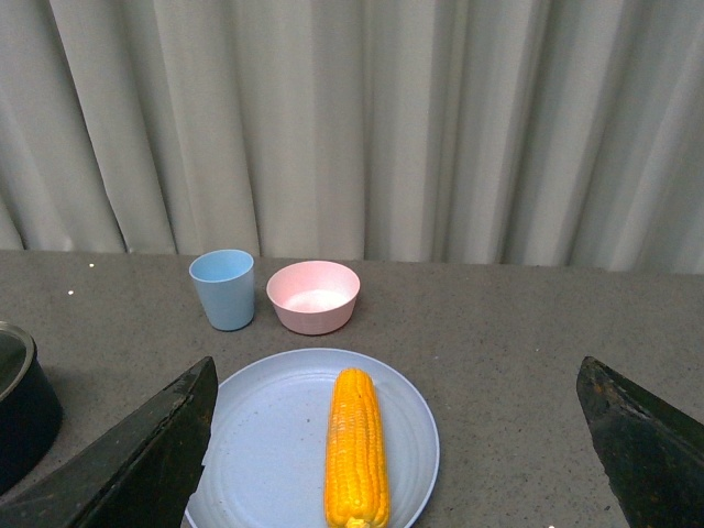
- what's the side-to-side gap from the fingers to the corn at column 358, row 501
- 0.4 centimetres left.
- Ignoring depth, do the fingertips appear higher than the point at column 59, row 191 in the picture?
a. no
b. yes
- a
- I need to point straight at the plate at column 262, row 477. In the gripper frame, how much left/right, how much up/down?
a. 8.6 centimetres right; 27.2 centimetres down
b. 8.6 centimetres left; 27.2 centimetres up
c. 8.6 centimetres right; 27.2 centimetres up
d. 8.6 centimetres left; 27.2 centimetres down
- d
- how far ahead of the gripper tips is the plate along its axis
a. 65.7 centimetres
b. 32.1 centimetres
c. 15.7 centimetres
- c
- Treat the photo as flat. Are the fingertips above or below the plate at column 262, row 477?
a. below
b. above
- b
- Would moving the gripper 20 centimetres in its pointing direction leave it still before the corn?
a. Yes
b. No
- b
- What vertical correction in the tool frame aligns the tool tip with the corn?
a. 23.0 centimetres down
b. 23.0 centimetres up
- a
